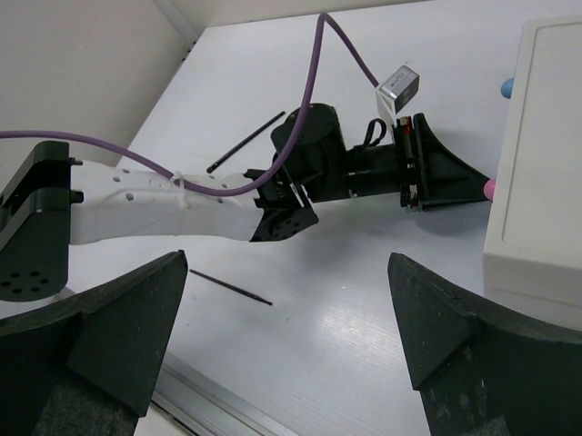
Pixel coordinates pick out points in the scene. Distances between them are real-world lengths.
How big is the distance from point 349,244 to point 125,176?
0.28 m

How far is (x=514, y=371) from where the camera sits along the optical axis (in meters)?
0.06

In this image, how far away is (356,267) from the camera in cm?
44.9

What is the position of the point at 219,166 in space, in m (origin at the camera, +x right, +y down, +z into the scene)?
(-0.144, -0.088, 0.646)

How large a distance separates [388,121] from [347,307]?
227 mm

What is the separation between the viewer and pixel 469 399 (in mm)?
79

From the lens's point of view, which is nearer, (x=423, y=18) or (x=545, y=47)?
(x=545, y=47)

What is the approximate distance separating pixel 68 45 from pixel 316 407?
0.82 metres

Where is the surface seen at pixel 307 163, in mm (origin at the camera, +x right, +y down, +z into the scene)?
(9, -54, 367)

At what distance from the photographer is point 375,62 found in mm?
600

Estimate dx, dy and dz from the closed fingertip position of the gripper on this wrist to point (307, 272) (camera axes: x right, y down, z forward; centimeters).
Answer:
(1.7, 5.6, 32.6)

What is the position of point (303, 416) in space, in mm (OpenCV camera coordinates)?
(5, 226, 397)

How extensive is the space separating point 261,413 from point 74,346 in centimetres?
39.8

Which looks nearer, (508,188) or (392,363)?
(508,188)

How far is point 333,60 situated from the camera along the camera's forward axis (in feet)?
2.13

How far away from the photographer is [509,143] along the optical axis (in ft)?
0.89

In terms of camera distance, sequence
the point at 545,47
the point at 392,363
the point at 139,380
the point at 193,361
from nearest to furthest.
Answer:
the point at 139,380
the point at 545,47
the point at 392,363
the point at 193,361

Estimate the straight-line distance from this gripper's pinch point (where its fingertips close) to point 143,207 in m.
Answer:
0.21

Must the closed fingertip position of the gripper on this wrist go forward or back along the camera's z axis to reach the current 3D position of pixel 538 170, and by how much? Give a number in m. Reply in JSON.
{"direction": "forward", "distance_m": 0.106}

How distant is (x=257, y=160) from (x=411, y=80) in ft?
0.97

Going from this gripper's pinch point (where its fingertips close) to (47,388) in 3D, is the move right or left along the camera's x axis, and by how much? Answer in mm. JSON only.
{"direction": "left", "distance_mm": 44}

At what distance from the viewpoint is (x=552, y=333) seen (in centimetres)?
6.6

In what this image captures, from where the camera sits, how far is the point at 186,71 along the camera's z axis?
2.809ft

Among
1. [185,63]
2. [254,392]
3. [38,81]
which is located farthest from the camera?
[185,63]

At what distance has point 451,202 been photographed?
1.241 feet

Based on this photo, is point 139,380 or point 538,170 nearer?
point 139,380

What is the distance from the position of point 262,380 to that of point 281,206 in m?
0.22
